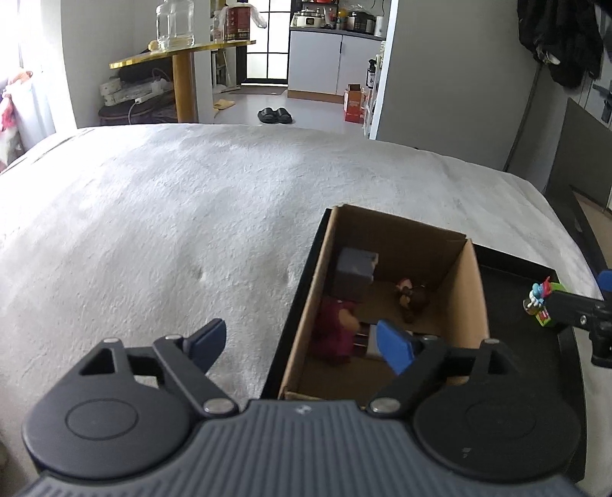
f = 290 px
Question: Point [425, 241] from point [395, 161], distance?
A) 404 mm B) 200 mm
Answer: A)

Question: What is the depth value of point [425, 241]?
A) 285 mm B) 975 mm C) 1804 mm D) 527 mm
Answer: A)

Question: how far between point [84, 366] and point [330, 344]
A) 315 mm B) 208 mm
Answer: B)

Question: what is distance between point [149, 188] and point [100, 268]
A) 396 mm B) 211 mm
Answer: B)

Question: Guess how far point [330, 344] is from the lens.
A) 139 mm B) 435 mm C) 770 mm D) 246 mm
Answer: D)

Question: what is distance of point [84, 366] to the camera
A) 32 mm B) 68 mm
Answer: B)

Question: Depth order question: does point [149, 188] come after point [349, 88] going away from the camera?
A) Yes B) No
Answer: B)

